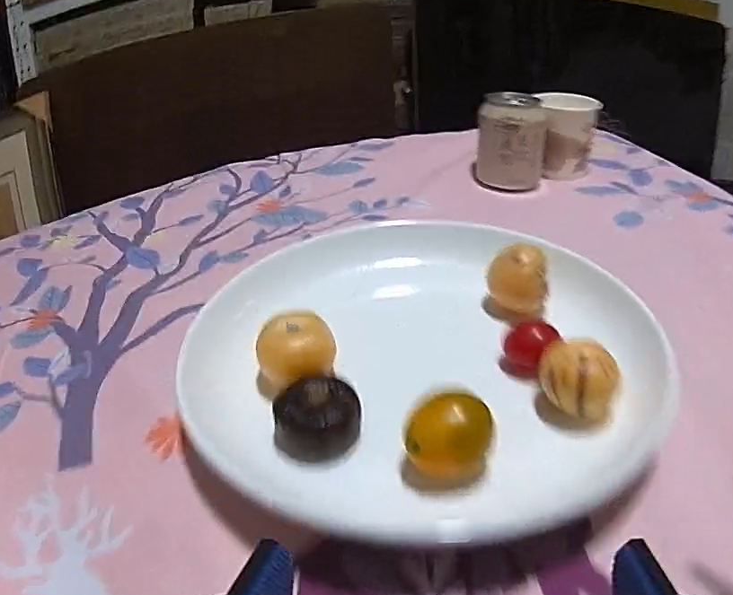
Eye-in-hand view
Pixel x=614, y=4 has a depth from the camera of 4.0 feet.
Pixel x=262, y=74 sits 4.0 feet from the camera.
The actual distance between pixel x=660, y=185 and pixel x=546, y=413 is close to 1.3 feet.
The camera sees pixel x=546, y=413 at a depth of 0.9 feet.
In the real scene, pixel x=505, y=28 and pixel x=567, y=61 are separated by 0.6 feet, point to point.
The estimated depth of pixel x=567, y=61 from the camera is 4.2 feet.
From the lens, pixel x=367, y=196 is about 1.7 feet away.
